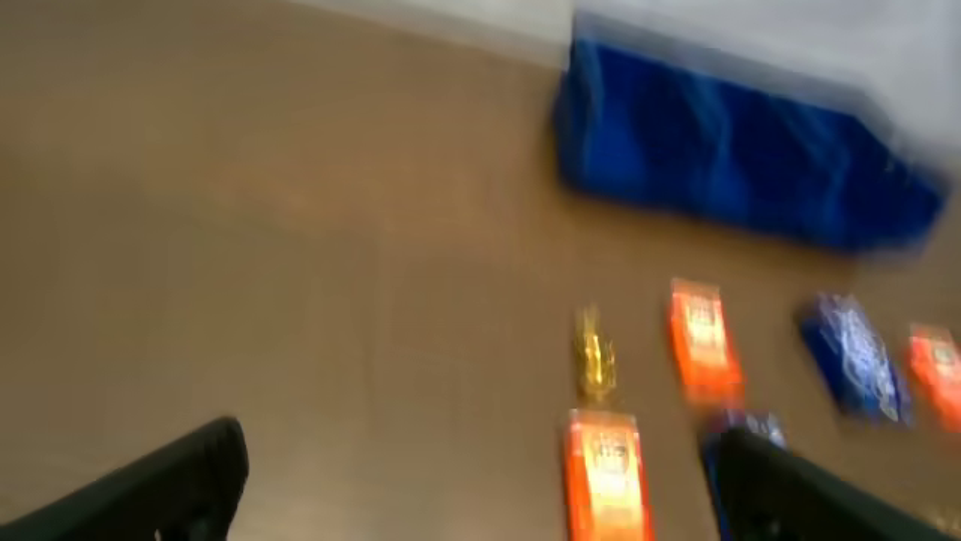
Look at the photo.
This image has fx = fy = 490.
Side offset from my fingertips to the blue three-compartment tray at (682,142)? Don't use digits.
one hundred forty-two millimetres to the right
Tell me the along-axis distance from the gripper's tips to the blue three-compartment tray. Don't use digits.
three hundred fifteen millimetres
